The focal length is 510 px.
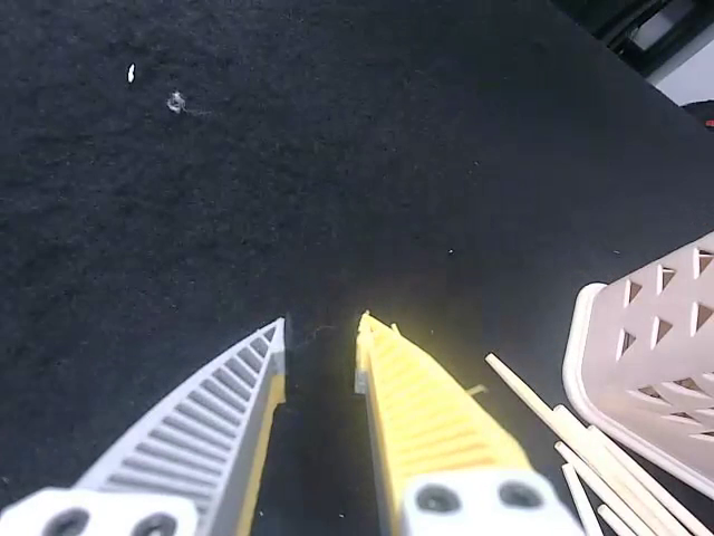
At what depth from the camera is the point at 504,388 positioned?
206mm

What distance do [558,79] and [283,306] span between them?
0.750ft

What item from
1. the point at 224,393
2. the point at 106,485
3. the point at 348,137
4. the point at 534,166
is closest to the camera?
the point at 106,485

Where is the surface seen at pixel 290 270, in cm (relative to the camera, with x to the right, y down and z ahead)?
(-2.0, 0.4, 19.2)

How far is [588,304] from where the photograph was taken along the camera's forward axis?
236 millimetres

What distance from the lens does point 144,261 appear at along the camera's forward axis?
0.173 m

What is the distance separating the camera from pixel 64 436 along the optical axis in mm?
145

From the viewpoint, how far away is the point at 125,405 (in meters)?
0.154

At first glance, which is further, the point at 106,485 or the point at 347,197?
the point at 347,197

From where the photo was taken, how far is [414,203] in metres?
0.227

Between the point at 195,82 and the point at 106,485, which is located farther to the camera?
the point at 195,82

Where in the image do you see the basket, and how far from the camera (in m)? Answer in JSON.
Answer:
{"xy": [658, 357], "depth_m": 0.183}

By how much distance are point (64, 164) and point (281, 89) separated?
0.094 meters

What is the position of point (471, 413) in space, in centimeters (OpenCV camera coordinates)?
(2.4, 2.9, 9.7)

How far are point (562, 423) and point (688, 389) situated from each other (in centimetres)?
4.8

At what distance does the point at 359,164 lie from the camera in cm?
22.4

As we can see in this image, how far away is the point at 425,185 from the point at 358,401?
104mm

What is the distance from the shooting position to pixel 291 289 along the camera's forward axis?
0.619 feet
